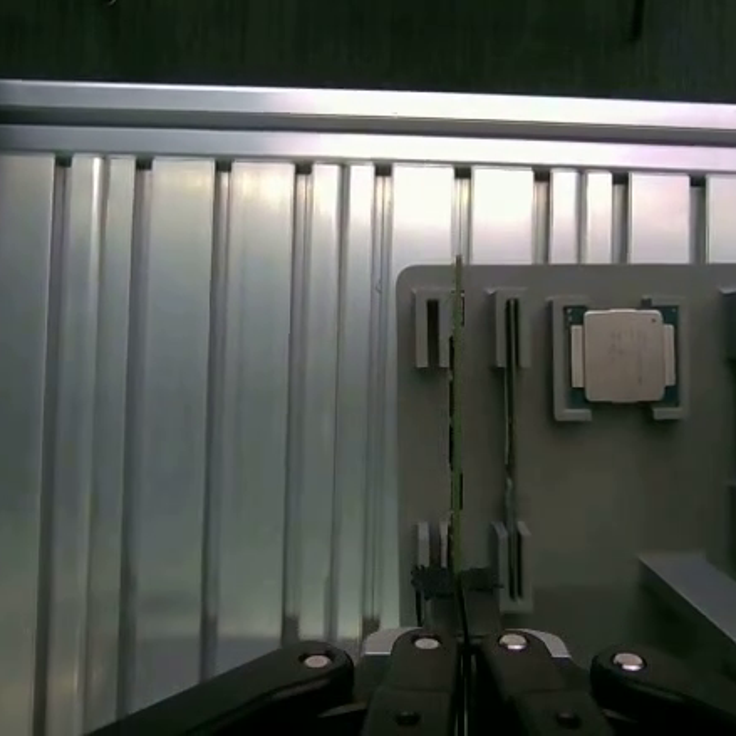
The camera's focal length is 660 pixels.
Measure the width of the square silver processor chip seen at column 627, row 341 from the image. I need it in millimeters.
43 mm

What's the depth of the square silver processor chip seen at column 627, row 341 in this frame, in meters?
0.308 m

